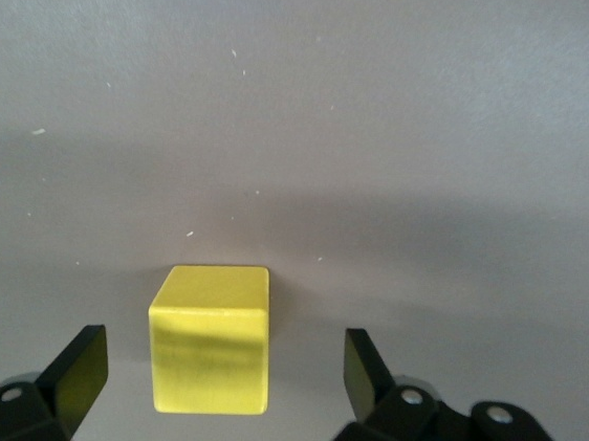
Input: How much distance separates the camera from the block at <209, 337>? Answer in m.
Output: Roughly 0.167m
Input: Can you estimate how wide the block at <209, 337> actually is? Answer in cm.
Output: Roughly 4.9cm
